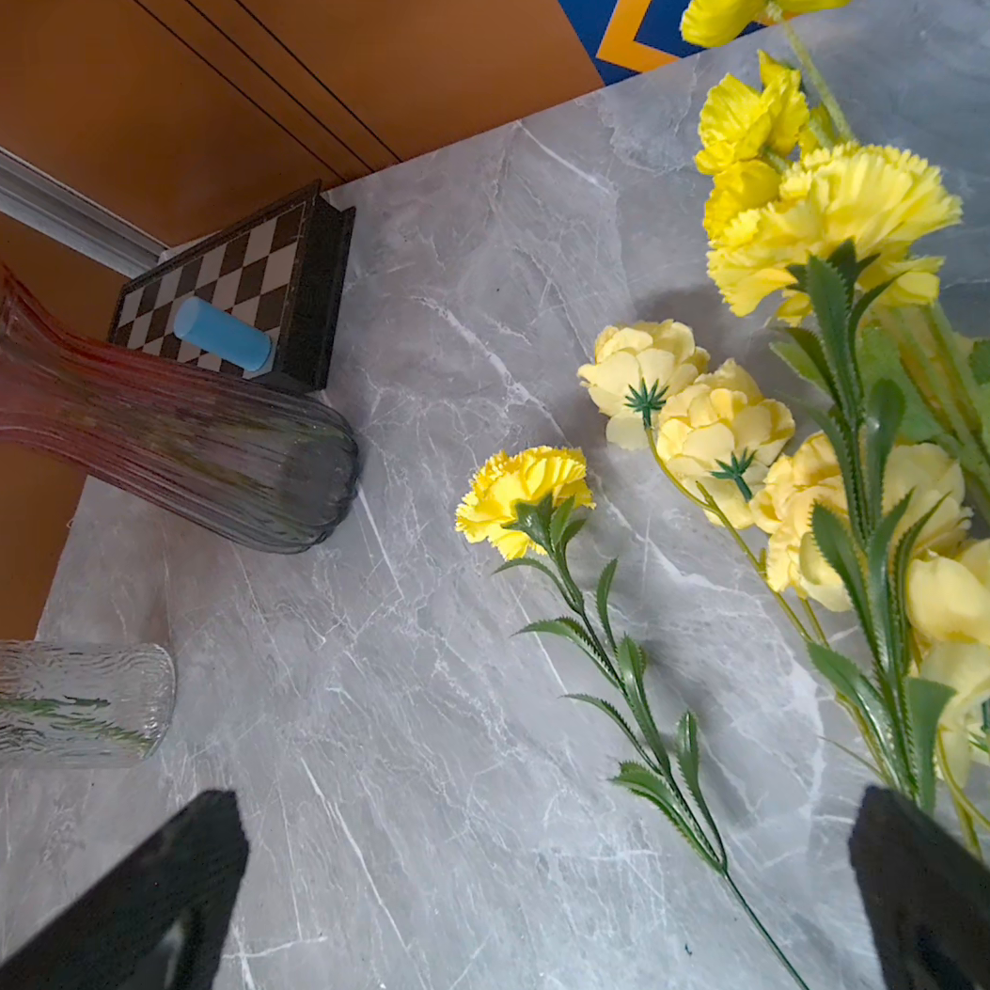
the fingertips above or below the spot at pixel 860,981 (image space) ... Above
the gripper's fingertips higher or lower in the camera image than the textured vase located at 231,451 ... Lower
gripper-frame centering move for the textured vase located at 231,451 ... Left 19 centimeters and down 7 centimeters
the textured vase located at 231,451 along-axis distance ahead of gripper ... 27 centimeters
